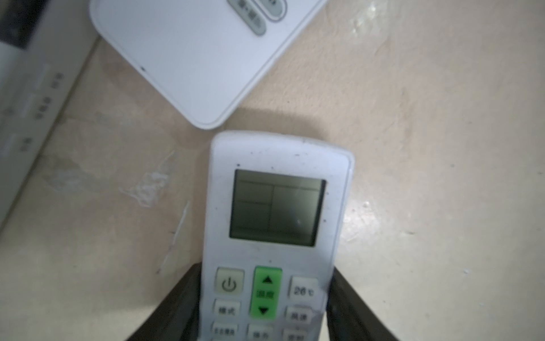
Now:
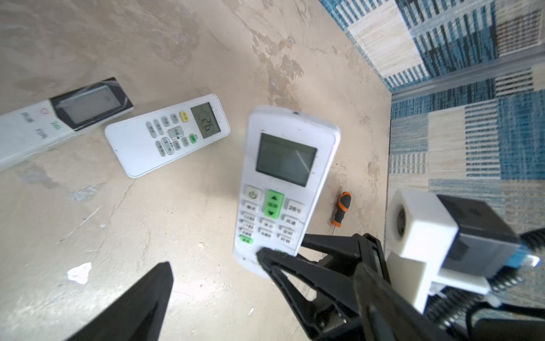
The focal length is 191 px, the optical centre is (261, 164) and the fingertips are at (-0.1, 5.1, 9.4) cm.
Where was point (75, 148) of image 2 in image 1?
[95, 102]
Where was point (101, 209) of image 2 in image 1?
[190, 209]
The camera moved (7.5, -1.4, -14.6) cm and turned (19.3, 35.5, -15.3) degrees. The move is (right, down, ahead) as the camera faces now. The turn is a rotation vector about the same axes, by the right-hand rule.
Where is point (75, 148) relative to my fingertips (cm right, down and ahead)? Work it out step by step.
Match in image 1: (95, 102)
Lens distortion: small
Corrected for the turn = (95, 102) rotated by (-19.3, -35.5, 15.3) degrees = (-282, 4)
Parallax in x = -282 − 75 = -357 px
Pixels from centre = -282 − 261 = -543 px
Depth = (focal length × move right − pixels from centre × move ahead) / parallax = (191 × 7.5 − (-543) × (-14.6)) / (-357) = (1432.5 − 7927.8) / (-357) = -6495.3 / (-357) = 18.2 cm
Right of the camera = (x − centre x) × depth / focal length = (75 − 261) × 18.2 / 191 = -17.7 cm
Down from the camera = (y − centre y) × depth / focal length = (148 − 164) × 18.2 / 191 = -1.5 cm
From the fingertips = (right, down, depth) − fingertips = (-17.7, -1.5, 18.2) − (-0.1, 5.1, 9.4) = (-17.6, -6.6, 8.8) cm
Between the fingers? no
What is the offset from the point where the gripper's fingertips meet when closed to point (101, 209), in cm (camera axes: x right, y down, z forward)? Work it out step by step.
Match in image 1: (190, 209)
Lens distortion: small
Corrected for the turn = (190, 209) rotated by (-19.3, -35.5, 15.3) degrees = (-110, 289)
Parallax in x = -110 − 101 = -211 px
Pixels from centre = -110 − 261 = -371 px
Depth = (focal length × move right − pixels from centre × move ahead) / parallax = (191 × 7.5 − (-371) × (-14.6)) / (-211) = (1432.5 − 5416.6) / (-211) = -3984.1 / (-211) = 18.9 cm
Right of the camera ≈ -15.9 cm
Down from the camera ≈ 4.2 cm
From the fingertips = (right, down, depth) − fingertips = (-15.9, 4.2, 18.9) − (-0.1, 5.1, 9.4) = (-15.8, -0.9, 9.5) cm
Between the fingers? no
